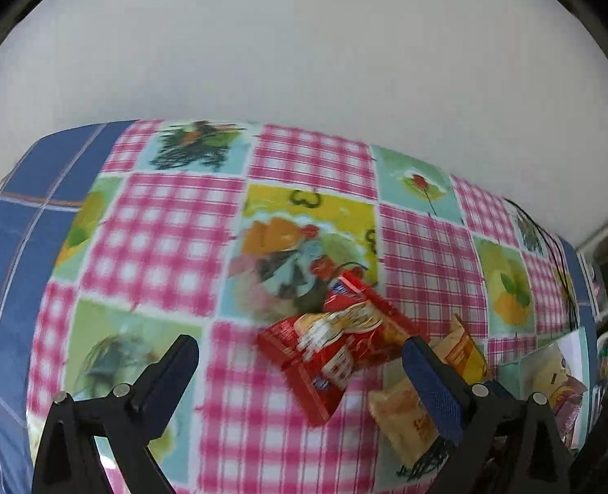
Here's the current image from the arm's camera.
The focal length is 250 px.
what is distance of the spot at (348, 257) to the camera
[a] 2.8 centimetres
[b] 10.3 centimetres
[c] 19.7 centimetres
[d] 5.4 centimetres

c

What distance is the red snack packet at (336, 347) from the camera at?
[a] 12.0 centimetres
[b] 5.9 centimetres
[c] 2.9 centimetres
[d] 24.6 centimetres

a

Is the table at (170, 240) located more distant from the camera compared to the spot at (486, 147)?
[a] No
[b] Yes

a

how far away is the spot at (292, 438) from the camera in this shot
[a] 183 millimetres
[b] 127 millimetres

b

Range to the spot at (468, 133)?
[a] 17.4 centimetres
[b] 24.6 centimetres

b

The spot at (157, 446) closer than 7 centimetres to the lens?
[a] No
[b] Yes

a

